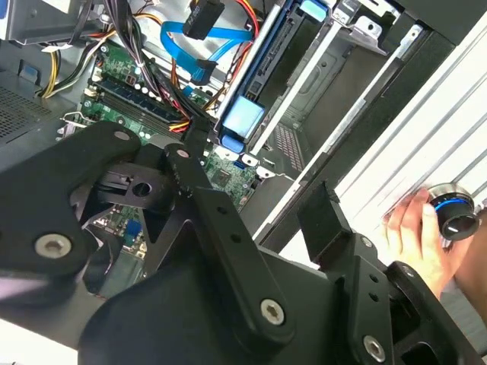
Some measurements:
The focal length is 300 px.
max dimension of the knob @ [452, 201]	7.6 centimeters
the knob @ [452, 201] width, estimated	5.0 centimeters
